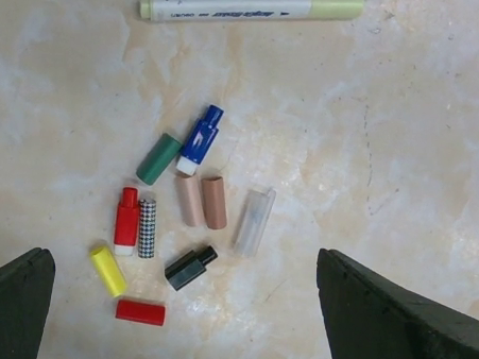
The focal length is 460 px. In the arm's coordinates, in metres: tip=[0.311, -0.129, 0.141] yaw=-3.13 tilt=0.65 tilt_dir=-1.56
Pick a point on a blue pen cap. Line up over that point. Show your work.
Blue pen cap: pixel (203, 135)
Spot straight below the gripper: (183, 191)
Offset right in the image: about 0.011 m
Offset up in the image: about 0.033 m
Image right, in the arm's axes = (cos(yaw), sin(yaw)) = (cos(-3.13), sin(-3.13)) = (-1.000, -0.012)
Image up, in the arm's axes = (-sin(yaw), cos(yaw)) = (0.012, -1.000)
Move = offset right * image right + offset up * image up = 0.011 * (-1.000, -0.012) + 0.033 * (0.012, -1.000) = (-0.011, -0.033) m
New position = tip + move = (0.311, -0.129) + (-0.011, -0.033) = (0.300, -0.162) m
Length of the move = sqrt((-0.011)^2 + (-0.033)^2) = 0.035 m
Lined up before moving (within 0.02 m)? 0.035 >= 0.02, so no
